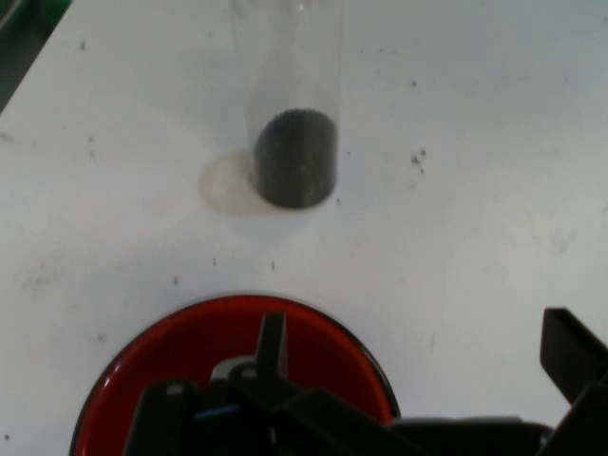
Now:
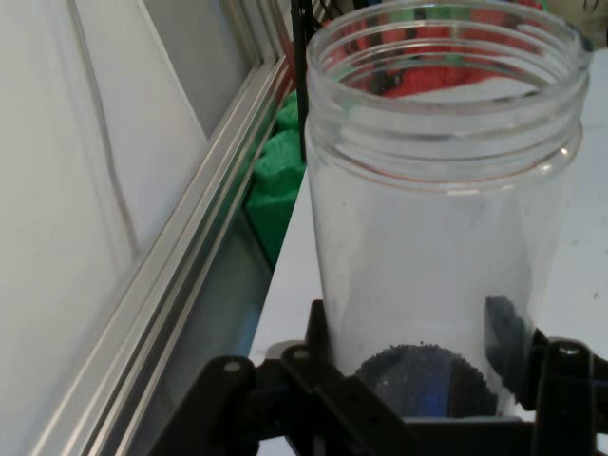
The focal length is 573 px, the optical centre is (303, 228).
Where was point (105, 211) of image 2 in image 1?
out of view
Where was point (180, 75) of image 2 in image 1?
out of view
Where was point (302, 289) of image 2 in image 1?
[57, 84]
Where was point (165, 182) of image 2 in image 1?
out of view
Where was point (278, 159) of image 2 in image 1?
out of view
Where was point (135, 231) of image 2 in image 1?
out of view
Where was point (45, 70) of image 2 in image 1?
out of view
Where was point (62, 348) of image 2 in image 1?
out of view
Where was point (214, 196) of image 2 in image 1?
out of view
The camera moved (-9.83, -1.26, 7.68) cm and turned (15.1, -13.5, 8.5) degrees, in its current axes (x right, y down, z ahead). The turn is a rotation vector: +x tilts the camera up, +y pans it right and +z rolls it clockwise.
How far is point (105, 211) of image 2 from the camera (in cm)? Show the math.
Match in image 1: out of view, so can't triangulate
Depth by eye ~ 62.9 cm
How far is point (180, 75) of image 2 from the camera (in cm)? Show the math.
Match in image 1: out of view, so can't triangulate
Depth by eye ~ 81.9 cm
